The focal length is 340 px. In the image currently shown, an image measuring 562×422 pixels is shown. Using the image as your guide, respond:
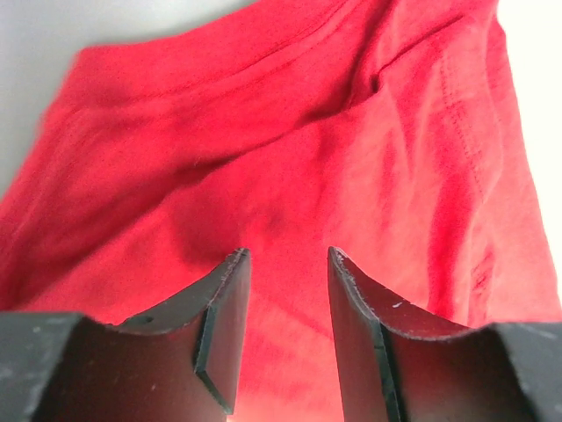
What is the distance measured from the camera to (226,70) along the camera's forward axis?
131 mm

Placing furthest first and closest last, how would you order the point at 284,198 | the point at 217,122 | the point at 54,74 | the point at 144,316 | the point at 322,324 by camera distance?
the point at 322,324
the point at 284,198
the point at 217,122
the point at 54,74
the point at 144,316

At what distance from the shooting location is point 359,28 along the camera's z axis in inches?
5.79

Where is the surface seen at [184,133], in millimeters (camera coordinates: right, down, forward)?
(-39, -30, 132)

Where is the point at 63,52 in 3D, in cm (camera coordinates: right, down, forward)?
(-7.2, -5.2, 11.0)

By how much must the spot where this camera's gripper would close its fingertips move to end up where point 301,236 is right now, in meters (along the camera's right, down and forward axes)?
(0.007, -0.008, 0.013)

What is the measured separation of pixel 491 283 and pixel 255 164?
192 millimetres

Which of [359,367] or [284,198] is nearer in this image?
[359,367]

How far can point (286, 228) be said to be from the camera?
0.524 ft

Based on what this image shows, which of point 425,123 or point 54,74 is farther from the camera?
point 425,123

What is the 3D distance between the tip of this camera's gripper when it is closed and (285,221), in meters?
0.018

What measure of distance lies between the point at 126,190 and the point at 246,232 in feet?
0.173

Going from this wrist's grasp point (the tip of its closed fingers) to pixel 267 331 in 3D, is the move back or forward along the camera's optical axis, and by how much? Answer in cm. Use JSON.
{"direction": "forward", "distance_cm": 2.5}

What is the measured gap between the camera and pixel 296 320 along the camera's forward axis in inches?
7.00

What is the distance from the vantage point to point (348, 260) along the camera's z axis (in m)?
0.126

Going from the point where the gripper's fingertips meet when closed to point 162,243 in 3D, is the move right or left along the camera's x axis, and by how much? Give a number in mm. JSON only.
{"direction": "left", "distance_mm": 51}

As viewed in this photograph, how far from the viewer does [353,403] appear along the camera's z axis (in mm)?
89

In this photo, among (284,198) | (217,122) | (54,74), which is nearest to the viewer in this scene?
(54,74)

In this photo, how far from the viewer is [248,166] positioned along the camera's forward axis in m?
0.147

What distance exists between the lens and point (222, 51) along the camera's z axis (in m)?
0.129

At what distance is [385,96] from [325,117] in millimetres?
29

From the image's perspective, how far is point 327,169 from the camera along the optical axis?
158 mm

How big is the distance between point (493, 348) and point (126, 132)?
126 millimetres

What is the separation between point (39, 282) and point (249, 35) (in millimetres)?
122

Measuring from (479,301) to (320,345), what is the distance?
0.123 meters

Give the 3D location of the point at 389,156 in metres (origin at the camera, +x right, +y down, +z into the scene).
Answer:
(0.051, -0.027, 0.169)

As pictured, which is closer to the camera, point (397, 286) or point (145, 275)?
point (145, 275)
